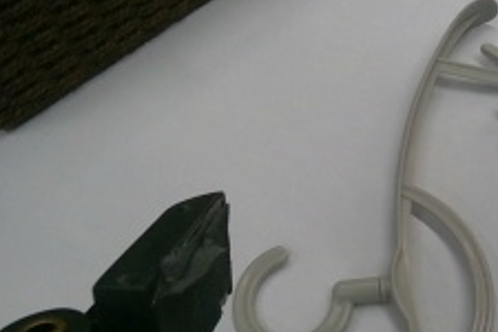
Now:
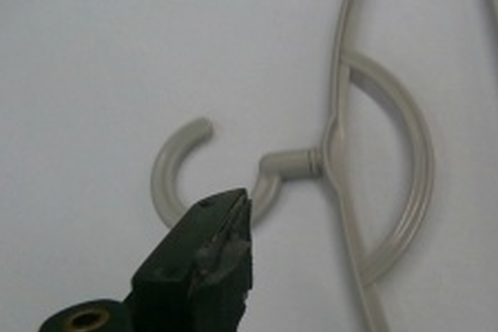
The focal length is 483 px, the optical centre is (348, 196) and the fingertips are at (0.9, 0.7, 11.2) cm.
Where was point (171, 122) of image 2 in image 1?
[252, 252]
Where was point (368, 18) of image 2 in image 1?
[423, 156]
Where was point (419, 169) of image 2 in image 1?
[480, 295]
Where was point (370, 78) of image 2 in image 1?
[429, 211]
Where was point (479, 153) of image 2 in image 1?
out of view
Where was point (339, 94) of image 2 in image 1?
[403, 224]
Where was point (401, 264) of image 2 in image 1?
out of view
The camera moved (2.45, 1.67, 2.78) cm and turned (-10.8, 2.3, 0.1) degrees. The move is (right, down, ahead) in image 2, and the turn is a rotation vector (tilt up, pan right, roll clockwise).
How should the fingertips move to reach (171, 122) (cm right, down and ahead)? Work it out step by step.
In image 1: (252, 252)
Lens distortion: small
Without the rotation = (252, 252) rotated by (10.8, -2.3, -0.1) degrees = (232, 161)
Shift in x = 232 − 171 = 61 px
Pixels from centre = 232 − 348 = -116 px
Depth = (focal length × move right − pixels from centre × move ahead) / shift = (483 × 2.45 − (-116) × 2.78) / 61 = (1183.35 − (-322.48)) / 61 = 1505.83 / 61 = 24.7 cm
Right of the camera = (x − centre x) × depth / focal length = (171 − 348) × 24.7 / 483 = -9.1 cm
Down from the camera = (y − centre y) × depth / focal length = (122 − 196) × 24.7 / 483 = -3.8 cm
Offset = (right, down, depth) − fingertips = (-9.1, -3.8, 24.7) − (0.9, 0.7, 11.2) = (-10.0, -4.5, 13.5) cm
Between the fingers? no
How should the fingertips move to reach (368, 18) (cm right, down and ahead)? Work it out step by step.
In image 1: (423, 156)
Lens distortion: small
Without the rotation = (423, 156) rotated by (10.8, -2.3, -0.1) degrees = (405, 62)
Shift in y = 62 − 18 = 44 px
Pixels from centre = 62 − 196 = -134 px
Depth = (focal length × move down − pixels from centre × move ahead) / shift = (483 × 1.67 − (-134) × 2.78) / 44 = (806.61 − (-372.52)) / 44 = 1179.13 / 44 = 26.8 cm
Right of the camera = (x − centre x) × depth / focal length = (368 − 348) × 26.8 / 483 = 1.1 cm
Down from the camera = (y − centre y) × depth / focal length = (18 − 196) × 26.8 / 483 = -9.9 cm
Offset = (right, down, depth) − fingertips = (1.1, -9.9, 26.8) − (0.9, 0.7, 11.2) = (0.2, -10.6, 15.6) cm
Between the fingers? no
